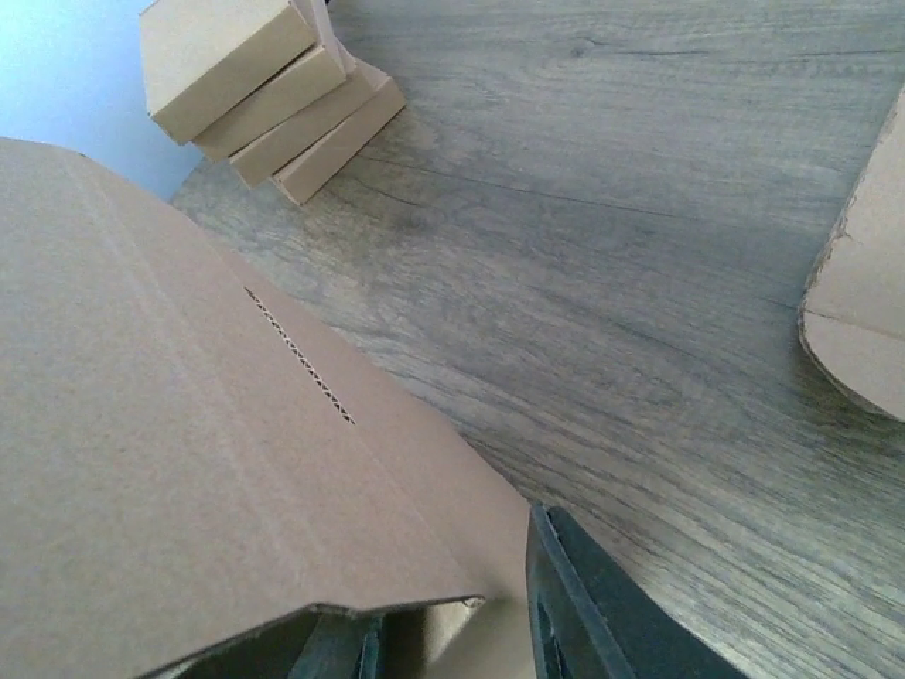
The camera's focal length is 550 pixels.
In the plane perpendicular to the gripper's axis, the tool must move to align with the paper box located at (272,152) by 0.155 m to the left and 0.019 m up.
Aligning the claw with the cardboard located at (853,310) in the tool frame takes 0.182 m to the right and 0.023 m down.
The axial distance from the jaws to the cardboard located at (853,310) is 0.164 m.
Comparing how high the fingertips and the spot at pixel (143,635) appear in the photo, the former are higher.
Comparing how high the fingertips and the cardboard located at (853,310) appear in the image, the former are lower.
